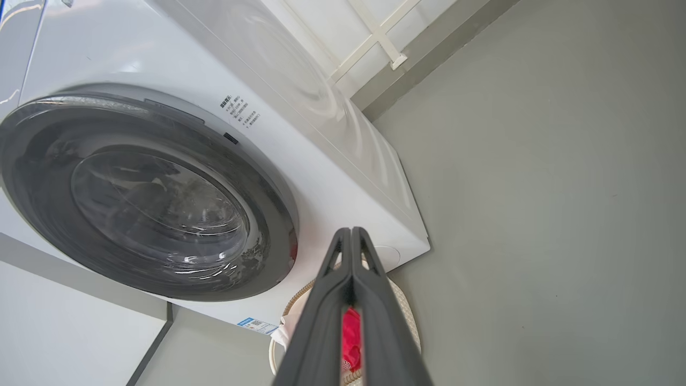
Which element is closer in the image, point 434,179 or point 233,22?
point 233,22

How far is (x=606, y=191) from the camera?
0.404 m

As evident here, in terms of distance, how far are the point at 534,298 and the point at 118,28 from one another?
656 mm

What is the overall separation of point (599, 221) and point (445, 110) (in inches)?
22.49

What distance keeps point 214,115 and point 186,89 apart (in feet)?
0.142

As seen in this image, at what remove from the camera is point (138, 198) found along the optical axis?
49.5 centimetres

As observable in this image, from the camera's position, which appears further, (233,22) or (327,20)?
(327,20)

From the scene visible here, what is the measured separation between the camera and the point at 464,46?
3.160ft

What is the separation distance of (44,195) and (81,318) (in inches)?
62.63

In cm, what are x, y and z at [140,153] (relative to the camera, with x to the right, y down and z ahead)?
(-28.6, -8.8, 36.7)

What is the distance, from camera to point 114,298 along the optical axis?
4.901ft

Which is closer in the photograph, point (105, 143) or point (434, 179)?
point (105, 143)

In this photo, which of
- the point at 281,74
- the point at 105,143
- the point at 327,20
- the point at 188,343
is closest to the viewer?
the point at 105,143

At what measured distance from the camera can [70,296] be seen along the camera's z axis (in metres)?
1.390

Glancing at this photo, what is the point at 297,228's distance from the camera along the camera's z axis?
0.474 metres

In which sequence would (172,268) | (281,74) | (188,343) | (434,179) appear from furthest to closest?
(188,343), (434,179), (172,268), (281,74)

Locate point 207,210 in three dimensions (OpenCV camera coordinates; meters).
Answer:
(-0.272, -0.008, 0.528)

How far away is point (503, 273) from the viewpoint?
0.455m

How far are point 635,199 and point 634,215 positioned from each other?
2.8 cm

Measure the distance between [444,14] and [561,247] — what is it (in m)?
1.138

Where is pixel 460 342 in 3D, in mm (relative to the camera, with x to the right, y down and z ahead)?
(202, 217, 447)

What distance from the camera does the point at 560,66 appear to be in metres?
0.597

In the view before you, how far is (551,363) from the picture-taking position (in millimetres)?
345
